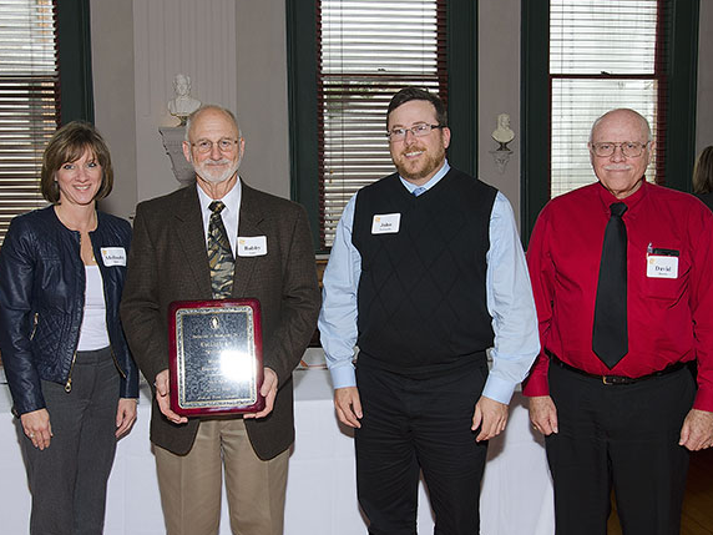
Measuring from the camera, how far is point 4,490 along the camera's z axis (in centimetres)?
231

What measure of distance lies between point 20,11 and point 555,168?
4.44 m

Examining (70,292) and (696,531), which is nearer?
(70,292)

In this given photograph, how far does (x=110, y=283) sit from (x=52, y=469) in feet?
1.77

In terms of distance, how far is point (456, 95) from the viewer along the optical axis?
19.0ft

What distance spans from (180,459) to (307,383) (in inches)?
27.5

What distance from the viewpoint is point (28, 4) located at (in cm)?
540

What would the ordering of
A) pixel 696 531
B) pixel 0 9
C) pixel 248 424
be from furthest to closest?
pixel 0 9, pixel 696 531, pixel 248 424

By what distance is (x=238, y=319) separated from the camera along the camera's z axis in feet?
6.08

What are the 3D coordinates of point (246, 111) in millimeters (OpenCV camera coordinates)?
(-863, -1219, 5542)

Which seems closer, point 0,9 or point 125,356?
point 125,356

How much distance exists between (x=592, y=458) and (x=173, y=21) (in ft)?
14.9

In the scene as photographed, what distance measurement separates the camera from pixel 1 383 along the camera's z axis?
2573 mm

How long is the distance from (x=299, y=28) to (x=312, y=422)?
3.95 m

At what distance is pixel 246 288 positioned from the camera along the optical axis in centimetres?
194

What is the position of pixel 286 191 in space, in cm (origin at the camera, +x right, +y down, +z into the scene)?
(-56, -61, 565)

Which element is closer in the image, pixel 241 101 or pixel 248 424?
pixel 248 424

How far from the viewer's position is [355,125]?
5727mm

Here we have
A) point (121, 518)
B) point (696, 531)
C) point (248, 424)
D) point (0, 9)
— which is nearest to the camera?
point (248, 424)

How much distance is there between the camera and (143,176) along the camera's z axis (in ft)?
17.5

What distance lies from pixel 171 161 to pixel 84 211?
333cm

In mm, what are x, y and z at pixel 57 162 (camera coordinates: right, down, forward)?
(-856, -300, 2039)

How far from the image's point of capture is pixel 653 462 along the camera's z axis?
6.36 ft
